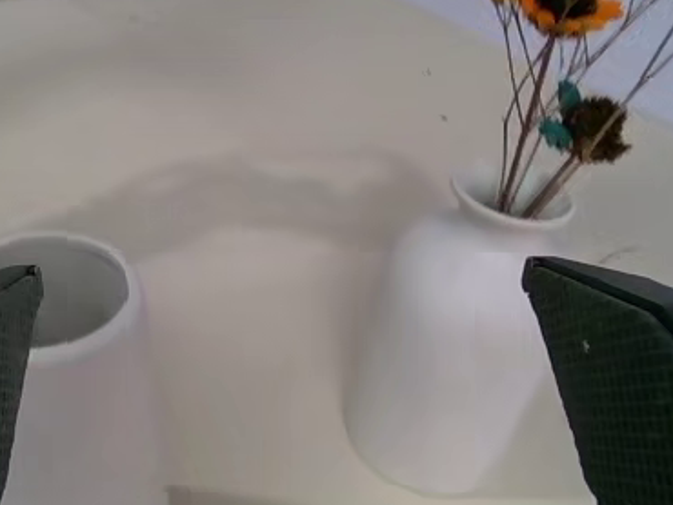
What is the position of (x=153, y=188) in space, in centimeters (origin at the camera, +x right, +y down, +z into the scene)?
(-12.1, -4.3, 46.3)

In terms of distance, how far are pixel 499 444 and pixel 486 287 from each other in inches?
2.88

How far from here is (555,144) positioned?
264mm

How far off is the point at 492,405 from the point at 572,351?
7.56 inches

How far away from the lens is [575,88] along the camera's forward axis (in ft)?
0.89

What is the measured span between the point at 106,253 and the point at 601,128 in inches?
6.75

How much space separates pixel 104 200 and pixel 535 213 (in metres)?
0.28

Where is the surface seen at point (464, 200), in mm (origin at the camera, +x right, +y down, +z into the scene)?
(45, -19, 268)

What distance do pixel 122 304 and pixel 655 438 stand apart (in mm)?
152

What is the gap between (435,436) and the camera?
0.29 m

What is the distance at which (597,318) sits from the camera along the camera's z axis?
0.295ft

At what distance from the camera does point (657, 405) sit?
7.9cm

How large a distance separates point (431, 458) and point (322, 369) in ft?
0.26

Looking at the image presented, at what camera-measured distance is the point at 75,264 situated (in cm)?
20.7

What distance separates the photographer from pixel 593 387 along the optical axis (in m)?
0.09

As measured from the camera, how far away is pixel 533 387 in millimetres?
282

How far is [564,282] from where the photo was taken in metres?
0.10

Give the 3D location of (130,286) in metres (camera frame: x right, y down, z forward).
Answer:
(-0.056, 0.009, 0.190)
